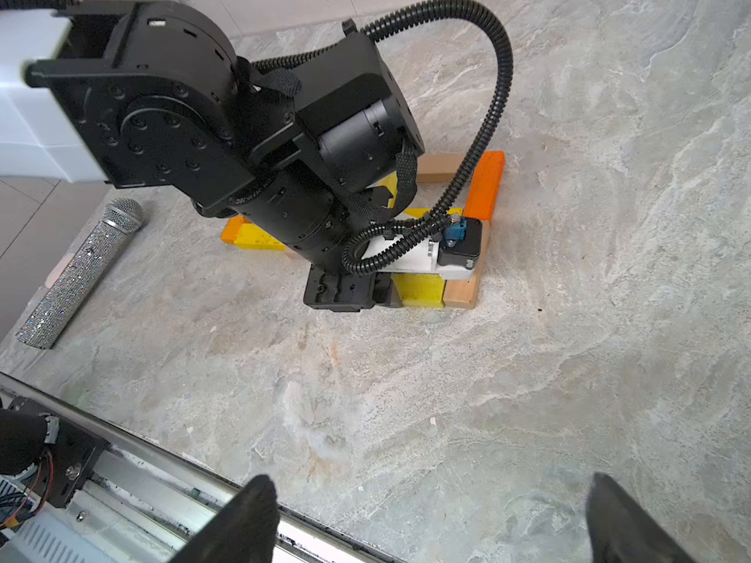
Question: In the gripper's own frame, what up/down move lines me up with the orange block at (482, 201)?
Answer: 3.7 centimetres down

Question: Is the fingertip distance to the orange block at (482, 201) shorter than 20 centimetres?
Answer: No

